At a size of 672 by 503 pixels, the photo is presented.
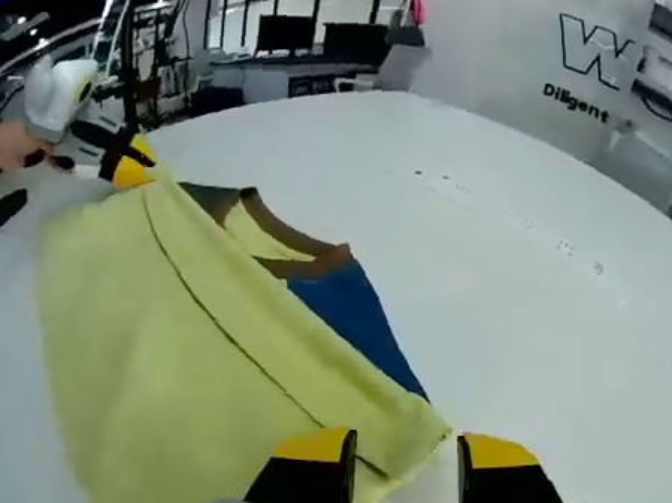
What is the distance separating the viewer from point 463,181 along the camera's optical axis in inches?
14.02

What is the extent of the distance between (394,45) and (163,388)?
241.1 cm

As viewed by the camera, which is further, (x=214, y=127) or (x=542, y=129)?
(x=542, y=129)

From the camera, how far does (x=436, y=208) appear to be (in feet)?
0.957

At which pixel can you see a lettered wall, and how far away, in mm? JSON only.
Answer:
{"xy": [598, 57], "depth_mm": 1347}

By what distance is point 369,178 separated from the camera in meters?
0.333

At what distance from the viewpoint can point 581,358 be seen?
0.498 feet

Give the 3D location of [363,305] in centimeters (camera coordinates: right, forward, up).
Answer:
(1.6, 17.8, -3.1)

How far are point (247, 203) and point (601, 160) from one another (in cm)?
182.1

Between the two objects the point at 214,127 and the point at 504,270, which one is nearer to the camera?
the point at 504,270

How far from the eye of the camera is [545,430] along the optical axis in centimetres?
11.6

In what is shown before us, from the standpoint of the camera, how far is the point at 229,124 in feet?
1.665

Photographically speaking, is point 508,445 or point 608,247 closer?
point 508,445

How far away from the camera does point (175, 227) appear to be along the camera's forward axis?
0.759 ft

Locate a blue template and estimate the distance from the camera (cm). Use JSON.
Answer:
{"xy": [351, 312], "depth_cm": 17.2}

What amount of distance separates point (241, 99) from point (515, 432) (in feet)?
8.451

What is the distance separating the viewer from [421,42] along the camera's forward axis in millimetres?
2023

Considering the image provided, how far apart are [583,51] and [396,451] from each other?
2645 mm

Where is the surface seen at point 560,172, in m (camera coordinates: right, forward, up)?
(0.416, 0.479, 0.168)
